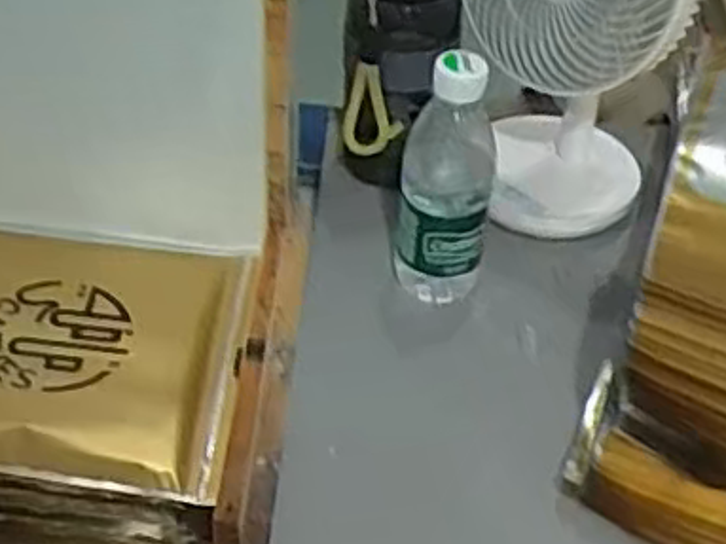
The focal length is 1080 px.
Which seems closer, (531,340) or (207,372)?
(531,340)

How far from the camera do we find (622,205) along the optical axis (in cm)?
80.3

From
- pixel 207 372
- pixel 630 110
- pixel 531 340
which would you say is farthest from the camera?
pixel 630 110

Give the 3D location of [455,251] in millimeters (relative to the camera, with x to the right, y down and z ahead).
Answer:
(61, -14, 712)

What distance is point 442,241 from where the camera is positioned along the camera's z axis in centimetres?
70.6

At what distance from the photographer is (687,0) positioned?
0.66 metres

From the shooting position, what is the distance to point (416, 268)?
0.72 meters

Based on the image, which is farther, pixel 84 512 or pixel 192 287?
pixel 192 287

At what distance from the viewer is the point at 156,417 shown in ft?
2.44

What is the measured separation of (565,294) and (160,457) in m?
0.31

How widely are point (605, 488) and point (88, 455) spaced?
339mm

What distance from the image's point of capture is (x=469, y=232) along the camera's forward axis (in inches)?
27.69

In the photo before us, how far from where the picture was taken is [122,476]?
28.01 inches

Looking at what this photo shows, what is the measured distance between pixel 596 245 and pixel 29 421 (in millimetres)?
421

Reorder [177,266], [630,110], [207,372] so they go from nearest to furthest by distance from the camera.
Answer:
1. [207,372]
2. [177,266]
3. [630,110]

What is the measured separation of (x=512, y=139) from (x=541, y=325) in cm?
18.5

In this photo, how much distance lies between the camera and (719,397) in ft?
1.96

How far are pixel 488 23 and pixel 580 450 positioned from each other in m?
0.29

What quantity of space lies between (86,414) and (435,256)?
26.3 cm

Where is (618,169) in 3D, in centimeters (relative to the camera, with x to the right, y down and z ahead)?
(19.3, -7.7, 81.9)

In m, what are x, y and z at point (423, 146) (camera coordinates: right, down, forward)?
(0.040, -0.083, 0.718)

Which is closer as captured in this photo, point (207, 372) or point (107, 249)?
point (207, 372)

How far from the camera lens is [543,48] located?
2.365 ft
